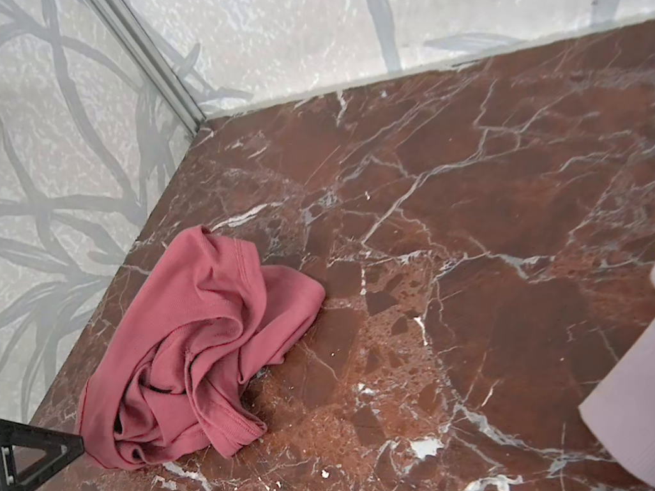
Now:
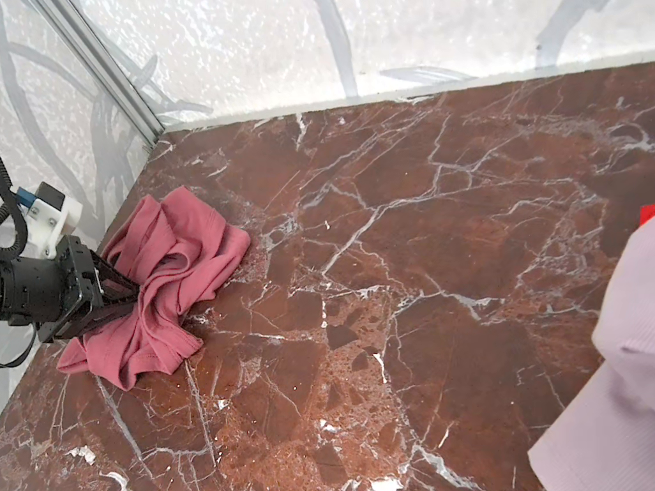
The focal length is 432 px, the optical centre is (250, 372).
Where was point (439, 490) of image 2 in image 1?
[482, 448]
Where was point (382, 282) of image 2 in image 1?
[423, 247]
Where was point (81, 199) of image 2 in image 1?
[125, 186]
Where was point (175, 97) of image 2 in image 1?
[216, 85]
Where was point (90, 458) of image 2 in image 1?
hidden
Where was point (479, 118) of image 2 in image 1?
[529, 79]
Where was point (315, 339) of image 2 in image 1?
[354, 307]
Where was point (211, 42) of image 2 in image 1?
[253, 25]
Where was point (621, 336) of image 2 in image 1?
out of view
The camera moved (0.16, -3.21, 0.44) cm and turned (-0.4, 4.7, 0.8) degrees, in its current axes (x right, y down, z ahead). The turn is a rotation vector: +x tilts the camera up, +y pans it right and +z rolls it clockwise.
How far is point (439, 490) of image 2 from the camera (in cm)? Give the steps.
In image 1: (482, 448)
Lens distortion: small, but non-square pixels can throw off triangulation
Estimated depth ~ 29.2 cm
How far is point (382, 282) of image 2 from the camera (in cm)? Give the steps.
In image 1: (423, 247)
Lens distortion: small, but non-square pixels can throw off triangulation
Estimated depth ~ 38.2 cm
